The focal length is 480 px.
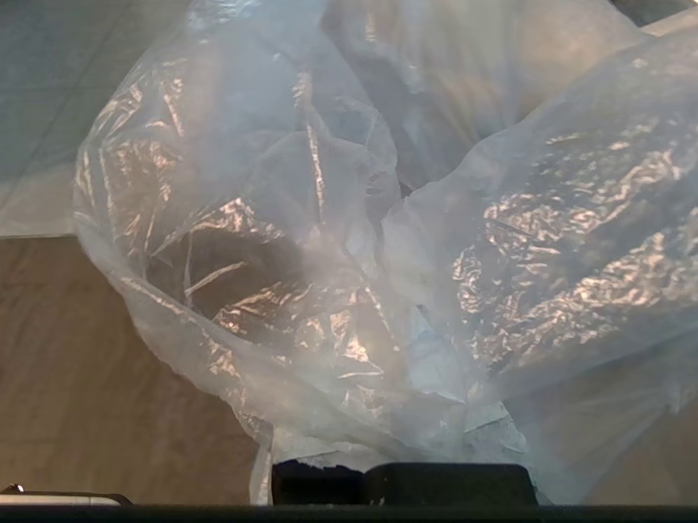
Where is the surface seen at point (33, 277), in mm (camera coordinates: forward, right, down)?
(910, -621, 31)

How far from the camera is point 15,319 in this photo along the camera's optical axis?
0.85 m

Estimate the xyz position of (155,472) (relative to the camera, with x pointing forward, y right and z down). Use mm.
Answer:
(680, -282, 306)

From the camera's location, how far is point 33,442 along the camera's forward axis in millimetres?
703

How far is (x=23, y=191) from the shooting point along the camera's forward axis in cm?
108.0

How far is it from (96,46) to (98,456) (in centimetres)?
141.3

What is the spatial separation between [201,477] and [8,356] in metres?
0.42

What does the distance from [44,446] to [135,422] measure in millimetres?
134

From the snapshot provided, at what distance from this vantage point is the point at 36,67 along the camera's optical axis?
4.814 feet

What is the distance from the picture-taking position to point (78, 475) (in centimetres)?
67.2

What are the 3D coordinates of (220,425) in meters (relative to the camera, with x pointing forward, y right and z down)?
(0.728, -0.199, 0.253)

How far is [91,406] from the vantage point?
2.433 feet

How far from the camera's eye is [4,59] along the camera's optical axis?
1.50 metres

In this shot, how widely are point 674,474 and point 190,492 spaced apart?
68.8cm

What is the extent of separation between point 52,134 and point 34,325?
0.64m

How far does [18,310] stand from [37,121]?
673mm

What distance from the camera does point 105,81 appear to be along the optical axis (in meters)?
1.41

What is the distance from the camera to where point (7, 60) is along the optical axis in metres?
1.50
